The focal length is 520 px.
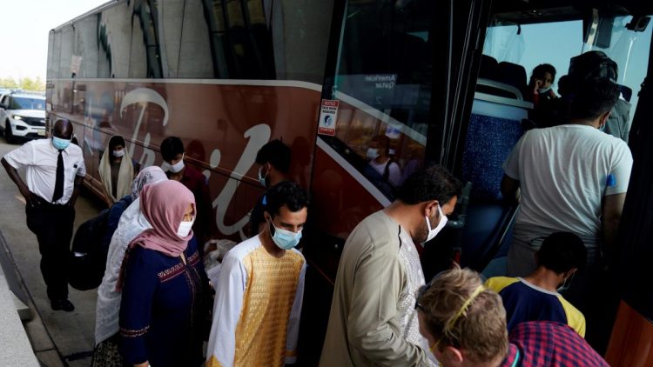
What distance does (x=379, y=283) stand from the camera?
2006 mm

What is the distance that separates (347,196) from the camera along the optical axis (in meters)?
3.31

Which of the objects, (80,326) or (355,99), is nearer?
(355,99)

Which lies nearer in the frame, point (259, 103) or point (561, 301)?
point (561, 301)

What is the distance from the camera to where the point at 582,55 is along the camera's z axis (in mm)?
3092

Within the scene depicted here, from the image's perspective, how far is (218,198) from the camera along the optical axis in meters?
5.01

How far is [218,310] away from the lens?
101 inches

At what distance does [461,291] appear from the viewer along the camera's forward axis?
1.49 m

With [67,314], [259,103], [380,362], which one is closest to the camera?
[380,362]

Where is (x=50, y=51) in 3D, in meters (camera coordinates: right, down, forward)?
(-6.60, -3.16, 12.48)

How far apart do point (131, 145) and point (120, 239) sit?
15.8 ft

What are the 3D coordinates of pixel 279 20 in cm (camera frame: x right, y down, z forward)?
(-38, -129, 412)

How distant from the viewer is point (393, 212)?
2.23 metres

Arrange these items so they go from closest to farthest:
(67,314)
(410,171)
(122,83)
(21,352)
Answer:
(410,171)
(21,352)
(67,314)
(122,83)

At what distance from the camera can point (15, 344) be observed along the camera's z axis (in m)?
3.51

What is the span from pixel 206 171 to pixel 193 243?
2306 mm

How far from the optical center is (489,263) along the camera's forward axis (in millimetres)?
3768

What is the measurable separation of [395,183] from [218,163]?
8.17ft

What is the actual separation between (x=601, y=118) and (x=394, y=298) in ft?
4.97

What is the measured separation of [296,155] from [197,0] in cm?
259

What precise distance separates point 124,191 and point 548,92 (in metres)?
5.38

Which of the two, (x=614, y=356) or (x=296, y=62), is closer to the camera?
(x=614, y=356)

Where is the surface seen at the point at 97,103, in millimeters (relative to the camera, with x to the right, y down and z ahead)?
(-3921, -1367, 8938)
